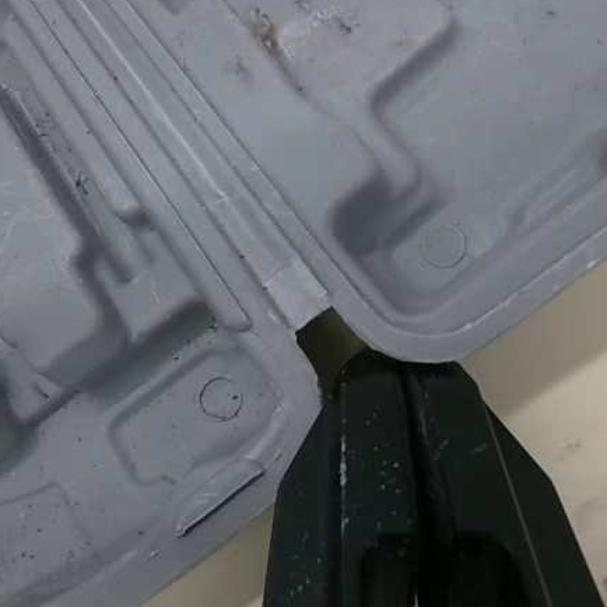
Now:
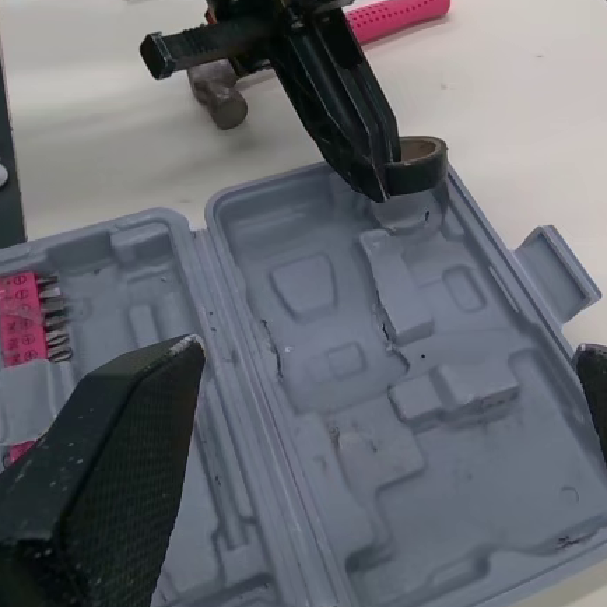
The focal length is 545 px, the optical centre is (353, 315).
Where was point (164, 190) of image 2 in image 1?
out of view
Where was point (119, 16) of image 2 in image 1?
out of view
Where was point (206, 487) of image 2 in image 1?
[44, 188]
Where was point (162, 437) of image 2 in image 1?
on the gripper
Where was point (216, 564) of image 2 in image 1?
[95, 306]
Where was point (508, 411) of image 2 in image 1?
out of view
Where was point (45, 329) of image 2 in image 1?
out of view
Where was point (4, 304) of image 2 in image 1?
out of view
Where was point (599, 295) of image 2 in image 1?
out of view
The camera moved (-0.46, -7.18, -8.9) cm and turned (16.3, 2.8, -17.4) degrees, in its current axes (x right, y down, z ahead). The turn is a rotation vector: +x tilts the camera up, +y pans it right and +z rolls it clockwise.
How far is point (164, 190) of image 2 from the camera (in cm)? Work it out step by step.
Same point in image 1: out of view, so can't triangulate
Depth ≈ 29.0 cm
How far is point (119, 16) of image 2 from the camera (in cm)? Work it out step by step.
Same point in image 1: out of view, so can't triangulate
Depth ≈ 37.6 cm
